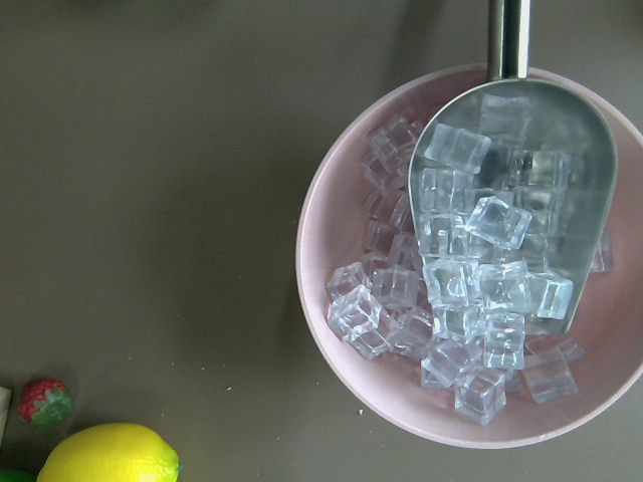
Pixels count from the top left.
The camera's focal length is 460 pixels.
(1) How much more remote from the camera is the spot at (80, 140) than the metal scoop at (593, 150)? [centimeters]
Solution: ~11.4 centimeters.
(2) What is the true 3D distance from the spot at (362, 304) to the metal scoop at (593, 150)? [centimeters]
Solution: ~14.5 centimeters.
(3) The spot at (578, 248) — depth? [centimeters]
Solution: ~24.3 centimeters.
